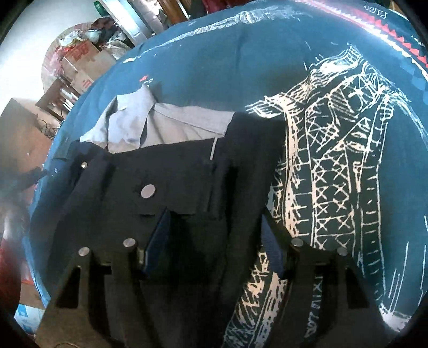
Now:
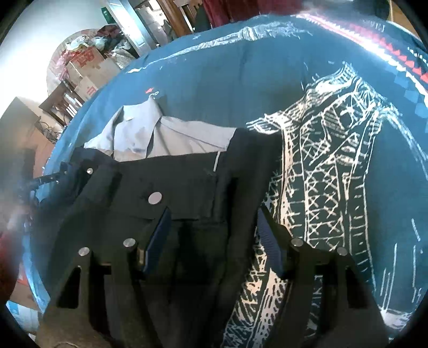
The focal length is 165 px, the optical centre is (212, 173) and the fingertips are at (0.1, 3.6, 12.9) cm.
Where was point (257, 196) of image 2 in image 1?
[258, 187]
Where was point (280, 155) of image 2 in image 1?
[284, 140]
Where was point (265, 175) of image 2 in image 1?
[267, 164]
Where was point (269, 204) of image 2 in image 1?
[272, 196]
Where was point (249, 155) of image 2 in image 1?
[249, 142]
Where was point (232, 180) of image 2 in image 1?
[231, 169]
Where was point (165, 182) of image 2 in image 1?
[159, 173]
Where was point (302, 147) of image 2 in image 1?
[308, 132]
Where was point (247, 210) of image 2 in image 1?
[247, 203]
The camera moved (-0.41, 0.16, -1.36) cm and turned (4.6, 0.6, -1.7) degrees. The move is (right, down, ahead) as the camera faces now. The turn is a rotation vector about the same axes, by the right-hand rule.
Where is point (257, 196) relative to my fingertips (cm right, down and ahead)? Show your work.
Match in image 1: (258, 187)
Lens distortion: small
With the camera's turn undone = (258, 187) rotated by (-4.6, -0.6, 1.7) degrees = (256, 202)
Parallax in y = 202 - 196 = 6 px, too small to triangulate
Estimated depth ≈ 11.2 cm
Right of the camera ≈ 3.2 cm
Down from the camera ≈ 1.6 cm
From the fingertips = (right, down, depth) - fingertips = (3.2, 1.6, 11.2) - (0.1, 3.6, 12.9) = (3.1, -2.0, -1.7) cm
Between the fingers? no
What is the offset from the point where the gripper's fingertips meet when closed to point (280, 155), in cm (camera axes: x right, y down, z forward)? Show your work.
Match in image 1: (284, 140)
Lens distortion: small
With the camera's turn undone = (284, 140) rotated by (-4.6, -0.6, 1.7) degrees = (282, 156)
Parallax in x = 282 - 280 = 2 px, too small to triangulate
Estimated depth ≈ 13.0 cm
Right of the camera ≈ 5.8 cm
Down from the camera ≈ -1.6 cm
From the fingertips = (right, down, depth) - fingertips = (5.8, -1.6, 13.0) - (0.1, 3.6, 12.9) = (5.7, -5.2, 0.1) cm
Between the fingers? no
